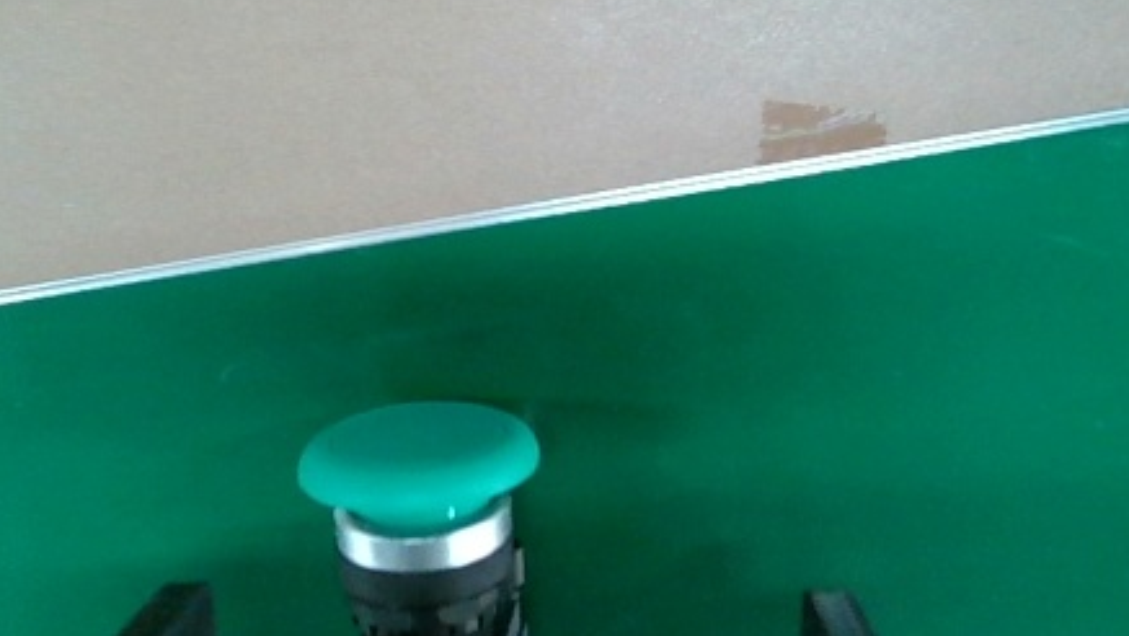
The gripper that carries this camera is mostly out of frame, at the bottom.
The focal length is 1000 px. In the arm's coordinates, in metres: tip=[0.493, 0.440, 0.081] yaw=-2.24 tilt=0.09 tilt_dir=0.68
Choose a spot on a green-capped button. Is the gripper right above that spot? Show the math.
Green-capped button: pixel (417, 520)
Spot straight below the gripper: (522, 599)
Error right in the image ~ -0.014 m
Error up in the image ~ 0.018 m
Image right, in the arm's axes = (cos(yaw), sin(yaw)) = (cos(-2.24), sin(-2.24)) = (-0.620, -0.784)
Image up, in the arm's axes = (-sin(yaw), cos(yaw)) = (0.784, -0.620)
Move = error right * image right + error up * image up = -0.014 * (-0.620, -0.784) + 0.018 * (0.784, -0.620) = (0.023, 0.000) m
New position = tip + move = (0.493, 0.440) + (0.023, 0.000) = (0.516, 0.440) m
Distance to move = sqrt(0.023**2 + 0.000**2) = 0.023 m
Lined up (within 0.02 m)? 0.023 >= 0.02, so no
